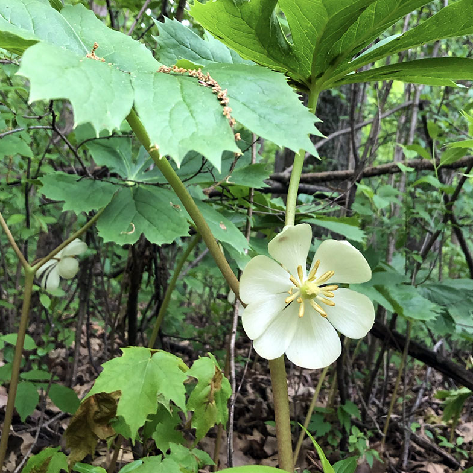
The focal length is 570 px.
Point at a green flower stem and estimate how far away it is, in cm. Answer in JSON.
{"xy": [185, 202], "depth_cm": 26.6}
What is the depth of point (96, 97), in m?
0.210
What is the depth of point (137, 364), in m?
0.322
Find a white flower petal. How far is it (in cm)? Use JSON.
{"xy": [341, 262], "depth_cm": 26.1}
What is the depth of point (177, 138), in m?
0.212
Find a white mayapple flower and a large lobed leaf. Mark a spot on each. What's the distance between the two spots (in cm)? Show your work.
White mayapple flower: at (304, 298), depth ≈ 26.5 cm
Large lobed leaf: at (143, 384), depth ≈ 31.3 cm
Offset in the image plane ≈ 10.0 cm
Depth offset = 31.3 - 26.5 = 4.8 cm
Straight-line distance = √(offset in the image plane² + depth offset²) = √(10.0² + 4.8²) = 11.1 cm
